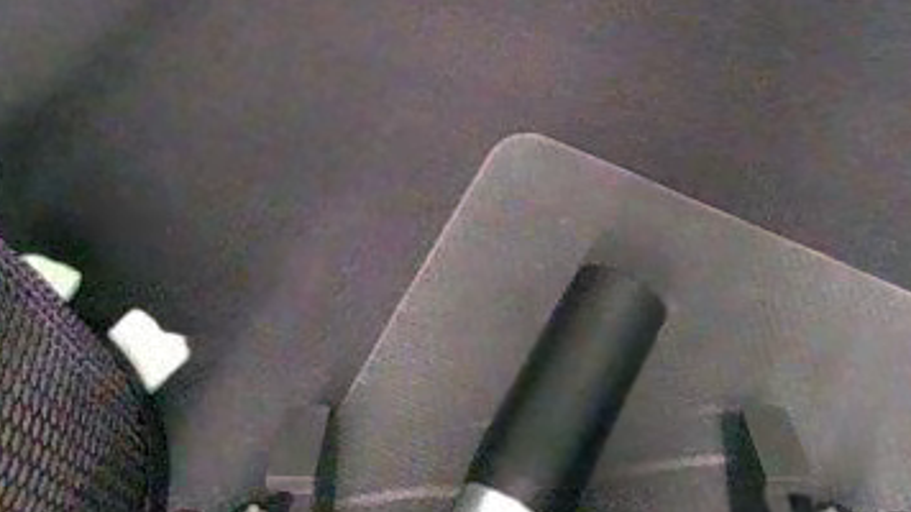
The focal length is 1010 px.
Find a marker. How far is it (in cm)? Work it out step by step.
Location: (548, 436)
Edges: (477, 456), (573, 504)
Size in the image = √((573 − 477)² + (504 − 456)²) = 107 px
Physical size ≈ 1.8 cm
Distance = focal length × physical size ÷ size in the image = 1010 × 1.8 ÷ 107 = 17.0 cm
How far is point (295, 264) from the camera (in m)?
0.20
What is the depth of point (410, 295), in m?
0.20
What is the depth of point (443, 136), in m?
0.22
